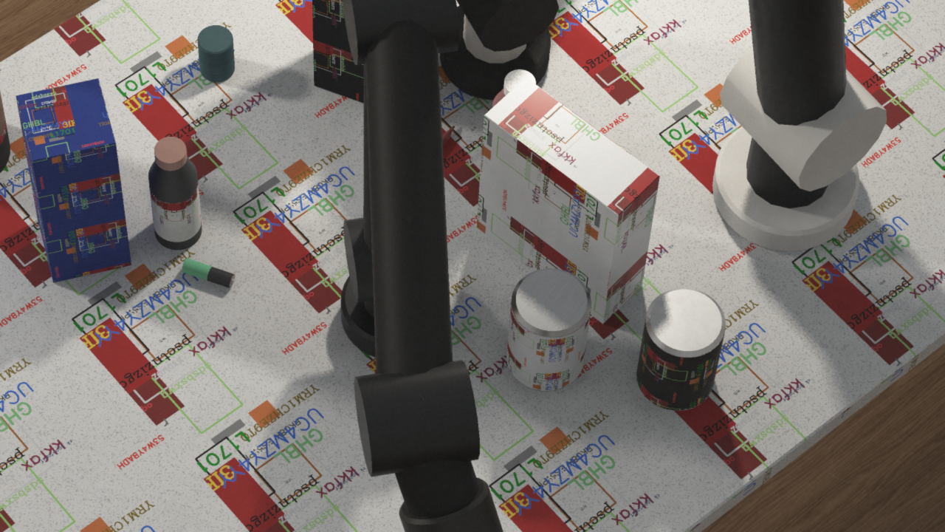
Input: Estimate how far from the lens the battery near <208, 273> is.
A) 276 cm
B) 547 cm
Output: A
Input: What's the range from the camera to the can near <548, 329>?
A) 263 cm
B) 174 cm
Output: A
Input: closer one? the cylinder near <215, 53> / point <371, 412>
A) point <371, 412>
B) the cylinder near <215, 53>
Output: A
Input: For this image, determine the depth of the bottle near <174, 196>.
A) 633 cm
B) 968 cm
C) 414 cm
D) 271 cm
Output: D
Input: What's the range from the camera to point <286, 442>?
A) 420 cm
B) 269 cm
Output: B
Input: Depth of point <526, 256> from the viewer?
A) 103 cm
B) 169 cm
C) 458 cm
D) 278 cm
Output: D
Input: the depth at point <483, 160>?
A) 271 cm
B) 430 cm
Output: A
